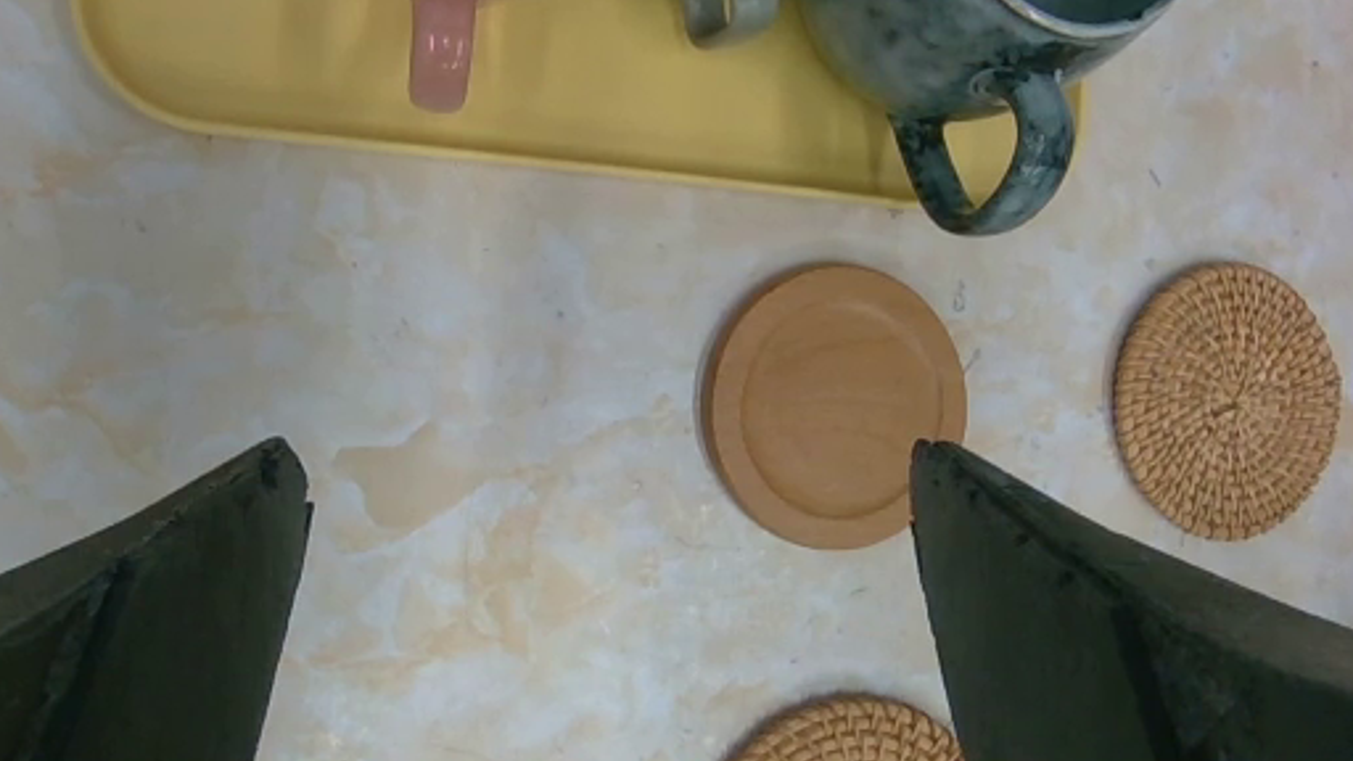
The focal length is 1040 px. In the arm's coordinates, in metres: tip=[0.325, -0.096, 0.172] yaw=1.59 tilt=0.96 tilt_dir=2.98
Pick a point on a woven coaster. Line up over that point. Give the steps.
Woven coaster: pixel (1227, 387)
Going straight down, the gripper lands at: (479, 439)
Gap right in the picture ≈ 0.267 m
Gap up in the picture ≈ 0.016 m
Picture right, in the arm's axes = (cos(yaw), sin(yaw)) = (cos(1.59), sin(1.59)) = (-0.019, 1.000)
Picture up, in the arm's axes = (-sin(yaw), cos(yaw)) = (-1.000, -0.019)
Move = gap right * picture right + gap up * picture up = 0.267 * (-0.019, 1.000) + 0.016 * (-1.000, -0.019) = (-0.021, 0.267) m
New position = tip + move = (0.325, -0.096) + (-0.021, 0.267) = (0.304, 0.171) m
Distance to move = sqrt((-0.021)^2 + 0.267^2) = 0.268 m
Already lined up (within 0.02 m)? 0.268 >= 0.02, so no
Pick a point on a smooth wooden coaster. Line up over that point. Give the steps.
Smooth wooden coaster: pixel (833, 373)
Going straight down, the gripper lands at: (479, 439)
Gap right in the picture ≈ 0.111 m
Gap up in the picture ≈ 0.020 m
Picture right, in the arm's axes = (cos(yaw), sin(yaw)) = (cos(1.59), sin(1.59)) = (-0.019, 1.000)
Picture up, in the arm's axes = (-sin(yaw), cos(yaw)) = (-1.000, -0.019)
Move = gap right * picture right + gap up * picture up = 0.111 * (-0.019, 1.000) + 0.020 * (-1.000, -0.019) = (-0.022, 0.111) m
New position = tip + move = (0.325, -0.096) + (-0.022, 0.111) = (0.303, 0.015) m
Distance to move = sqrt((-0.022)^2 + 0.111^2) = 0.113 m
Already lined up (within 0.02 m)? 0.113 >= 0.02, so no
